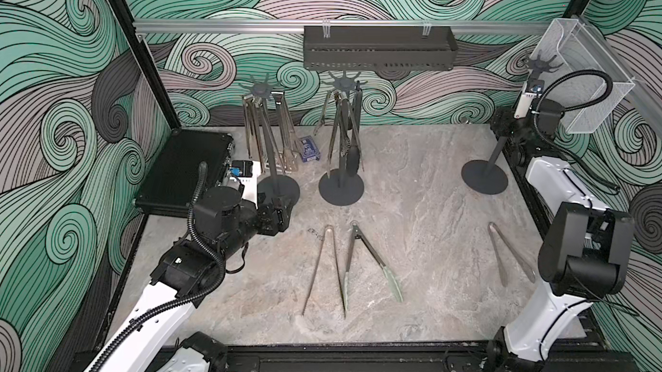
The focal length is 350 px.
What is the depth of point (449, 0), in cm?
93.7
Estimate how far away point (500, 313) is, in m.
0.84
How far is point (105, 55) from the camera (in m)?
0.90
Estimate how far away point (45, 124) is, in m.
0.70
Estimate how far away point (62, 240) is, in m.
0.75
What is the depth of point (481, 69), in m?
1.11
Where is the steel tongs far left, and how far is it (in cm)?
(252, 102), 73.2 cm
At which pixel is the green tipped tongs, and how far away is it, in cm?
(355, 232), 96.1 cm
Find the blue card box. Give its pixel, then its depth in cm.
(309, 150), 114.7 cm
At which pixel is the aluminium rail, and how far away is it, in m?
(140, 27), 0.965 m
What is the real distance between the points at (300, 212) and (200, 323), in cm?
37.2
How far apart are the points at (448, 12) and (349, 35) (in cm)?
28.1
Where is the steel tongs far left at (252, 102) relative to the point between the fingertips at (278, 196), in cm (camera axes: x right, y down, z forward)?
-5.2, -19.7, -0.9
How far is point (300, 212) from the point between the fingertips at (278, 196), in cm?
28.8
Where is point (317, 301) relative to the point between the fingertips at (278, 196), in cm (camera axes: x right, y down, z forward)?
8.1, 27.1, 11.7
